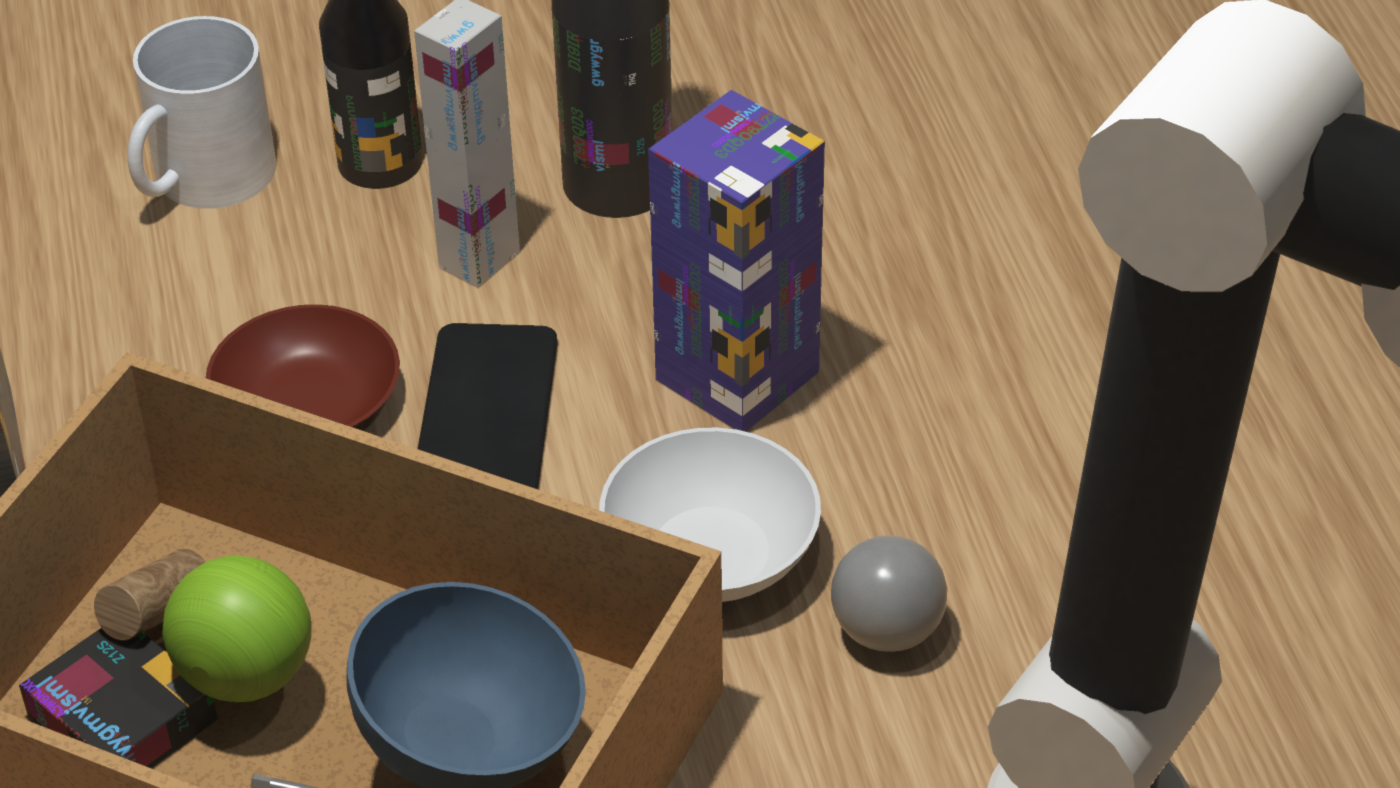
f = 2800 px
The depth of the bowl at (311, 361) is 1.79 m.
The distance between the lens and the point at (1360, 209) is 1.14 m.
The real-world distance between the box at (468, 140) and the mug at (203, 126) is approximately 0.21 m.
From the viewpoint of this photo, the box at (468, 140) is 1.76 m away.
